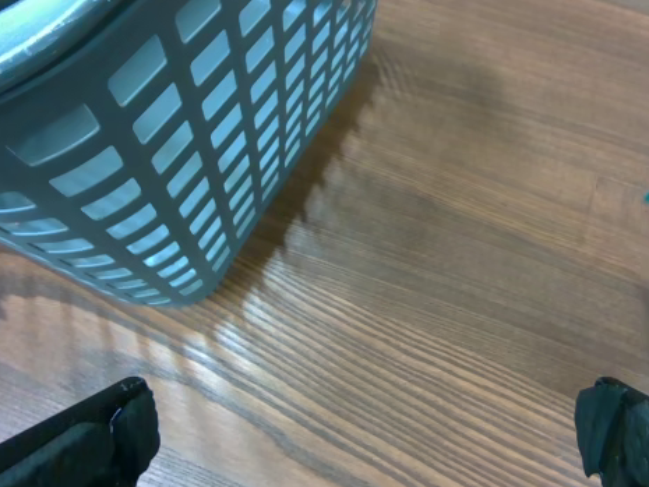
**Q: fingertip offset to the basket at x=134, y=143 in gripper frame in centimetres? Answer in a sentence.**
The move is 9.2 cm left, 3.0 cm up and 10.3 cm forward.

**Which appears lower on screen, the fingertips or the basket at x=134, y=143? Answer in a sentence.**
In the frame, the fingertips appear lower than the basket at x=134, y=143.

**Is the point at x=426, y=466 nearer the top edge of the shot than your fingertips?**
No.

